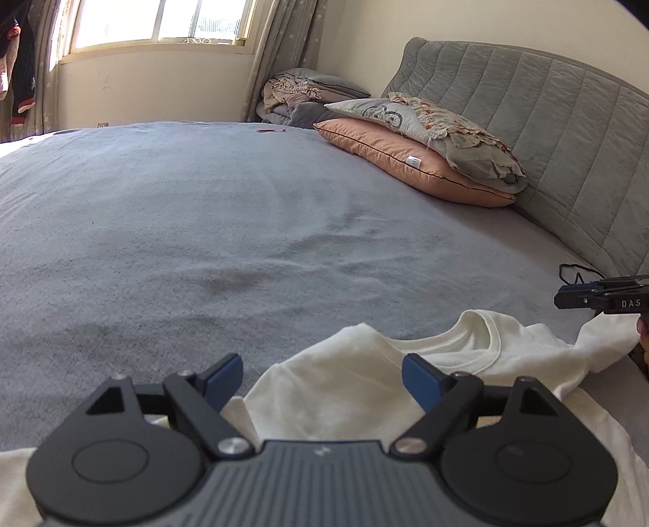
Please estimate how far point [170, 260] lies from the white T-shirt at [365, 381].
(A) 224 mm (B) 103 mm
A
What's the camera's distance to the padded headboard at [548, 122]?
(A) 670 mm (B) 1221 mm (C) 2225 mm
A
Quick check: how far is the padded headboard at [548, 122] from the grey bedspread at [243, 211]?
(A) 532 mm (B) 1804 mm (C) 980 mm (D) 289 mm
C
